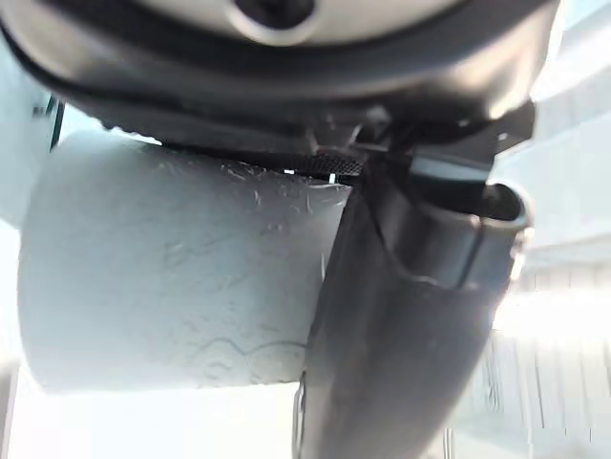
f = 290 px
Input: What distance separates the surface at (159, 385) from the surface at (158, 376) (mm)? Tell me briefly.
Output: It's about 3 millimetres.
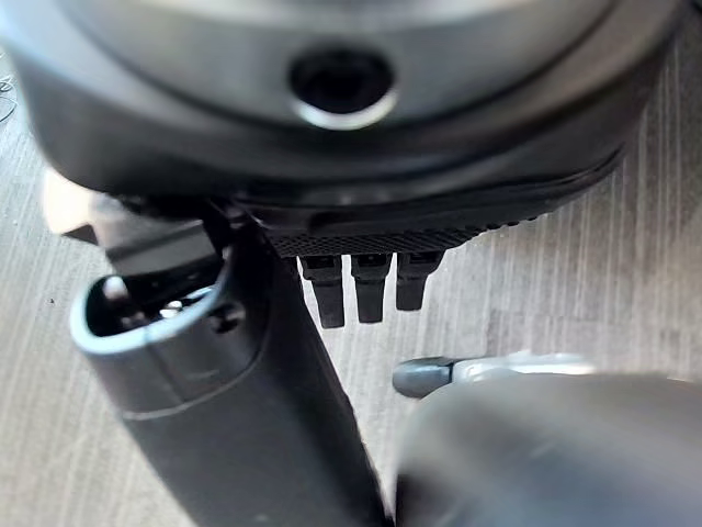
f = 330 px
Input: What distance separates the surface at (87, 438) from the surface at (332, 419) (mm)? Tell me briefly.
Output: It's about 768 millimetres.
